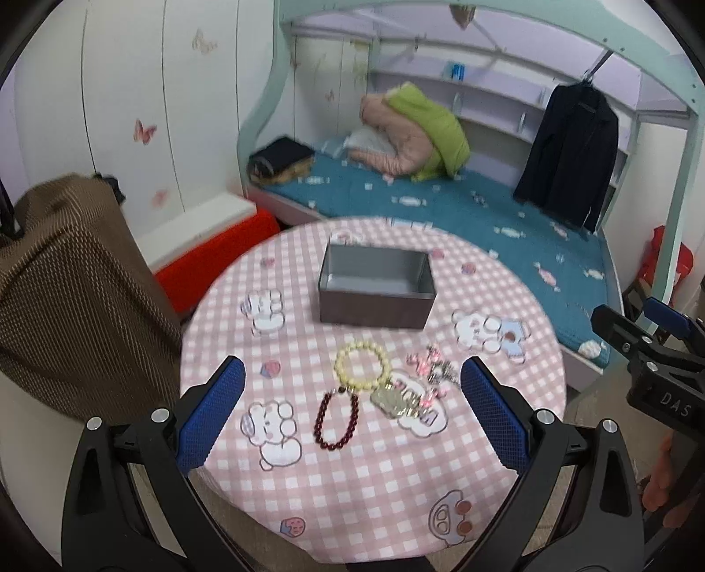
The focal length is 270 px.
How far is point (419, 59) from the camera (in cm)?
137.2
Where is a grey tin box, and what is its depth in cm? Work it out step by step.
Location: (387, 276)
Opposite edges: (374, 327), (380, 247)
Apparent size = √((380 − 374)² + (327 − 247)²) = 80 px
Real size ≈ 11.5 cm
Depth = focal length × real size ÷ apparent size = 270 × 11.5 ÷ 80 = 38.8 cm
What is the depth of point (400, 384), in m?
0.300
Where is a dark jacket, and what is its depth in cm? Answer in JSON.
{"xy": [569, 169], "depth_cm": 101.4}
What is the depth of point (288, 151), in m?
1.288
